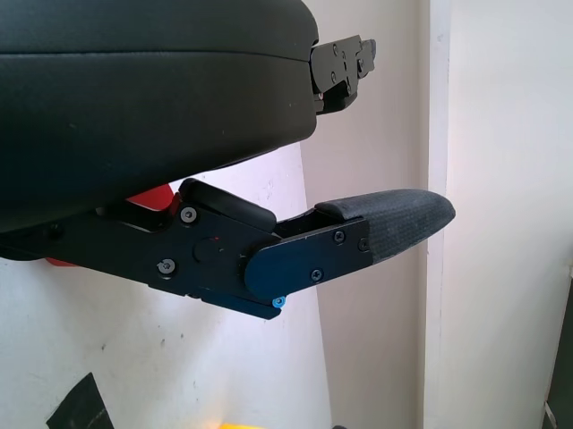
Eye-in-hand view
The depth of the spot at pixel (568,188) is 0.525 meters.
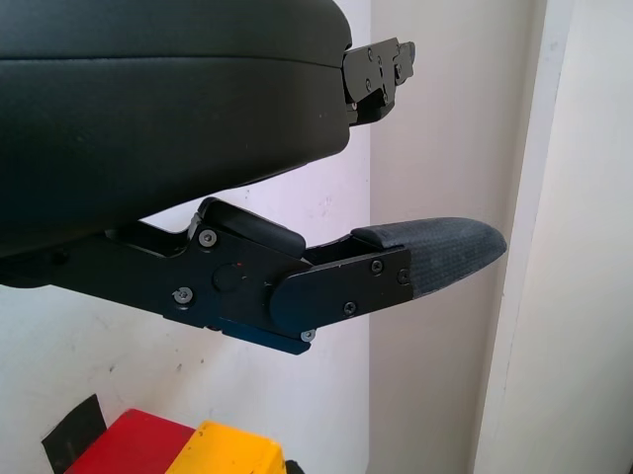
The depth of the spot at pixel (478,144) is 0.502 meters.
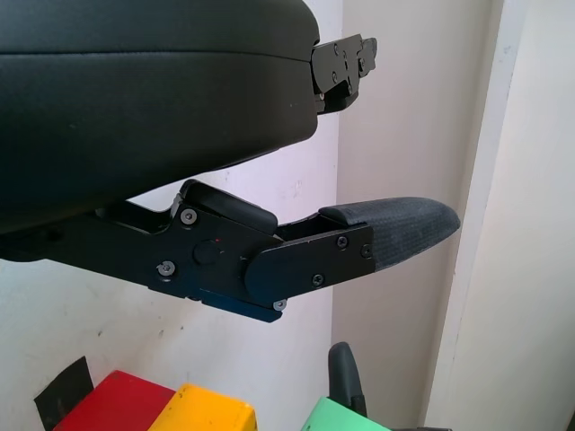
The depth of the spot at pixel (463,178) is 0.512 meters.
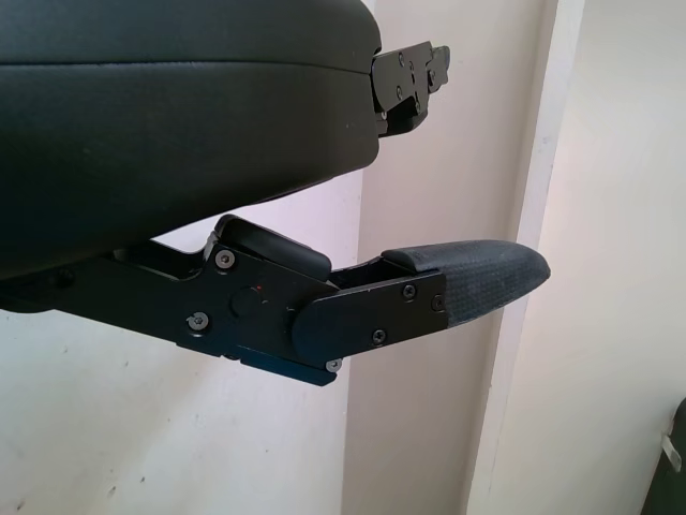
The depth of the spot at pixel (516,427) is 0.617 meters.
